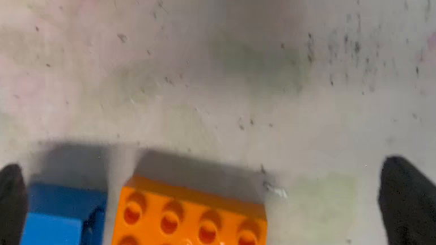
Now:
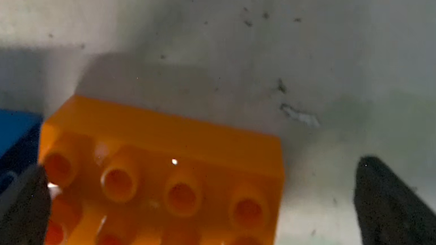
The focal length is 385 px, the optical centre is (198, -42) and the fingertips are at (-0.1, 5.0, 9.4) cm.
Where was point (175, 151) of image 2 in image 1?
[202, 206]
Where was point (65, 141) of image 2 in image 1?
[135, 197]
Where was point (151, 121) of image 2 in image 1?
[182, 192]
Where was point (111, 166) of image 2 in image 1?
[164, 213]
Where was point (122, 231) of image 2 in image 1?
out of view
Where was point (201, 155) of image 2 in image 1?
[217, 209]
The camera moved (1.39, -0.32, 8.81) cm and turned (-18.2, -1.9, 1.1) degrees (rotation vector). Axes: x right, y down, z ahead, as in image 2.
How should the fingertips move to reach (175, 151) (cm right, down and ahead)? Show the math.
In image 1: (202, 206)
Lens distortion: small, but non-square pixels can throw off triangulation
Estimated depth ≈ 9.6 cm
Right of the camera ≈ -0.6 cm
Down from the camera ≈ 4.5 cm
Offset = (right, down, depth) - fingertips = (-0.6, 4.5, 9.6) - (-0.1, 5.0, 9.4) = (-0.5, -0.5, 0.2) cm
Between the fingers? yes
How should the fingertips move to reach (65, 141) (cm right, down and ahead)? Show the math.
In image 1: (135, 197)
Lens distortion: small
With the camera's turn undone = (135, 197) rotated by (18.2, 1.9, -1.1) degrees = (158, 52)
Parallax in x = 158 - 65 = 93 px
Pixels from centre = 158 - 198 = -40 px
Depth = (focal length * move right - pixels from centre * move ahead) / parallax = (385 * 1.39 - (-40) * 8.81) / 93 = (535.15 - (-352.4)) / 93 = 887.55 / 93 = 9.5 cm
Right of the camera ≈ -3.3 cm
Down from the camera ≈ 4.2 cm
Offset = (right, down, depth) - fingertips = (-3.3, 4.2, 9.5) - (-0.1, 5.0, 9.4) = (-3.2, -0.8, 0.1) cm
Between the fingers? maybe
